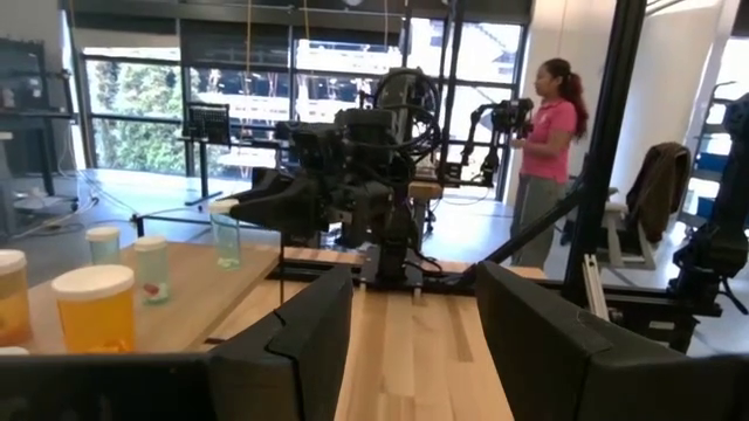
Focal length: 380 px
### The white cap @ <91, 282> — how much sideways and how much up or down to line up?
Approximately 20.1 centimetres to the left and 7.2 centimetres down.

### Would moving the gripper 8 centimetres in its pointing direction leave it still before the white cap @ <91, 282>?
Yes

